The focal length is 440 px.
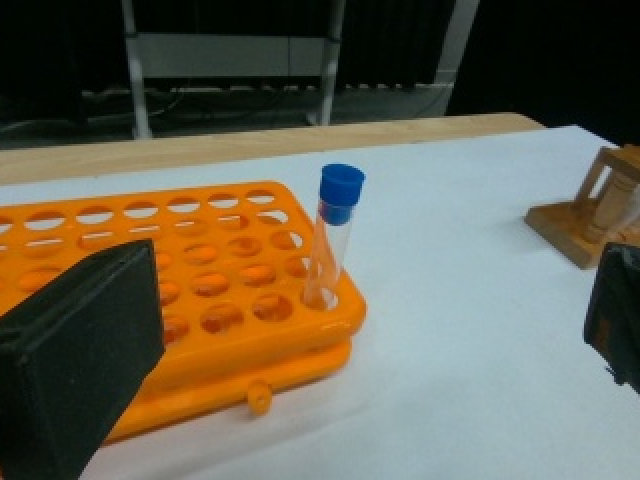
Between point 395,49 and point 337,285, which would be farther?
point 395,49

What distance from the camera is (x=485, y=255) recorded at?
0.327 m

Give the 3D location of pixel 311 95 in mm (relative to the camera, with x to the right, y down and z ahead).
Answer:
(-46, -756, 2267)

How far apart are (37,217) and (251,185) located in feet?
0.376

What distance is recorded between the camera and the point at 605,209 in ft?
1.045

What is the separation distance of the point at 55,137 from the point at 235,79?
86.1 centimetres

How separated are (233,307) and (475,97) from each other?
1.461 meters

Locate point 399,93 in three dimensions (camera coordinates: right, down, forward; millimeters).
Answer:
(464, -861, 2531)

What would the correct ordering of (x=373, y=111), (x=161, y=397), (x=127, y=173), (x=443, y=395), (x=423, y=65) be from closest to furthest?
(x=161, y=397), (x=443, y=395), (x=127, y=173), (x=373, y=111), (x=423, y=65)

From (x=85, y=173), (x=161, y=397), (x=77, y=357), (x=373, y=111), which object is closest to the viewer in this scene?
(x=77, y=357)

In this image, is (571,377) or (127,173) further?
(127,173)

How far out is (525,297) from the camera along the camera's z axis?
295mm

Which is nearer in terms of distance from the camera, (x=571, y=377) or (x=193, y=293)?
(x=193, y=293)

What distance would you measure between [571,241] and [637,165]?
0.072 meters

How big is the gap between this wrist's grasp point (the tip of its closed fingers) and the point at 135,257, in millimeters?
58

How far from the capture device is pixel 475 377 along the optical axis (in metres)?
0.236

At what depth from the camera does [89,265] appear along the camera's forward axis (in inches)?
2.98

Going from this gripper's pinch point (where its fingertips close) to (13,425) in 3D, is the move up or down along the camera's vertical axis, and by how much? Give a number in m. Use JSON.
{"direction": "down", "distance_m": 0.016}

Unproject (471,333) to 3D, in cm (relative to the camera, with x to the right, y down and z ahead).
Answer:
(9.2, 5.7, 26.2)

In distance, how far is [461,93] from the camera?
1.507 meters

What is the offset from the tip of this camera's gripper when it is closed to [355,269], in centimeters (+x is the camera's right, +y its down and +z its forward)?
(1.1, 1.2, 18.2)

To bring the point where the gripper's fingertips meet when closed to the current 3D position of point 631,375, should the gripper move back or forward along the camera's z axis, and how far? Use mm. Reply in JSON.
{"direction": "back", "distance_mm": 40}

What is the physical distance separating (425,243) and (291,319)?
6.72 inches

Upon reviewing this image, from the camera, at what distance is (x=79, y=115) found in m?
1.477

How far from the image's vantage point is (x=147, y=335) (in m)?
0.082

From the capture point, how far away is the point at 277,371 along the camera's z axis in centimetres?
19.9

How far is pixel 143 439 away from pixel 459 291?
0.206m
